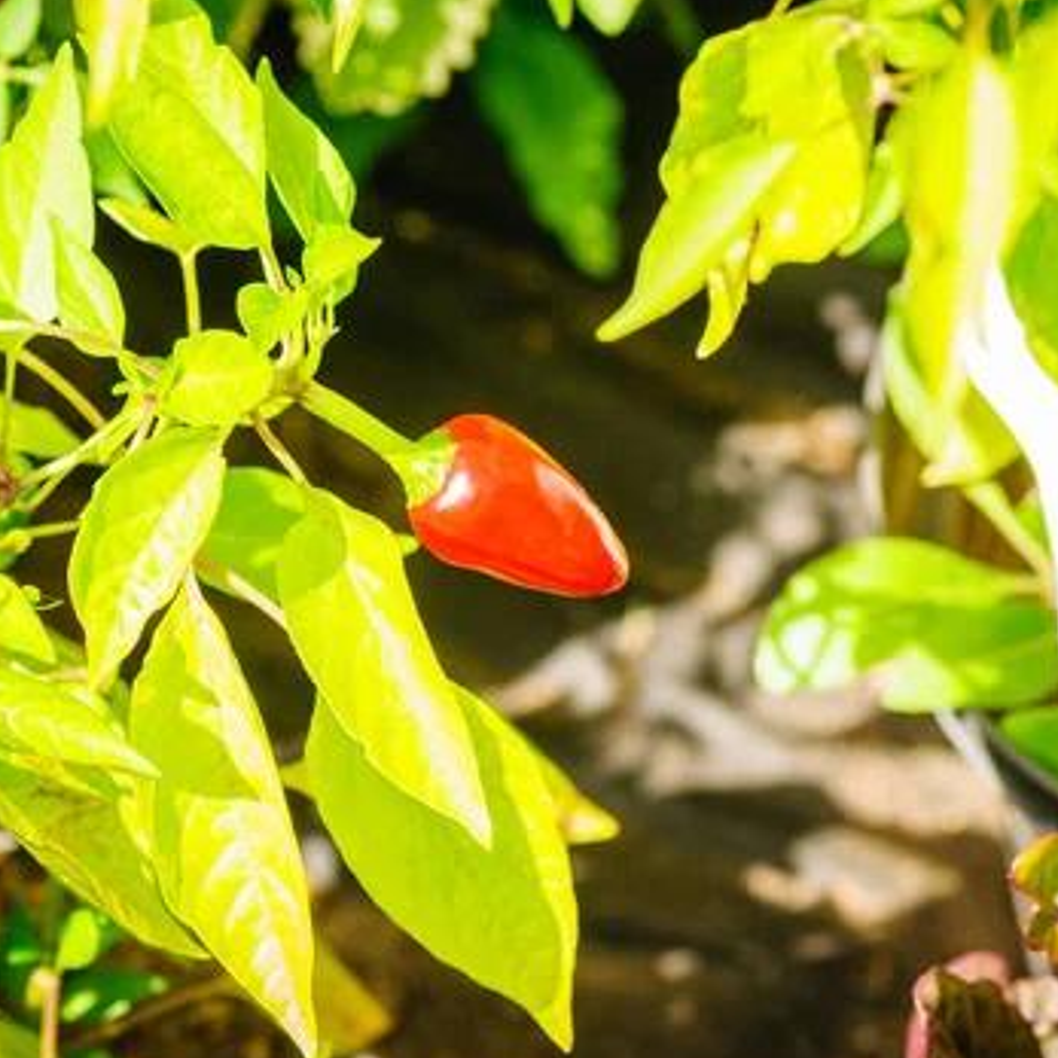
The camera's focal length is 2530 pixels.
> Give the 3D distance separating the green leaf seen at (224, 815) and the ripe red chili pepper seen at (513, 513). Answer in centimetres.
I get 5.8 centimetres.
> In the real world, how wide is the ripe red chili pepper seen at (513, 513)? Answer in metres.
It's about 0.019 metres across.
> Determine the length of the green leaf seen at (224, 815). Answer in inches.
Somewhere around 2.6 inches.
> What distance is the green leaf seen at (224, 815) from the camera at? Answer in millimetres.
Estimated at 349 millimetres.
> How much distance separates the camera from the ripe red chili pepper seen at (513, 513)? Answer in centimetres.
Close to 35.2 centimetres.
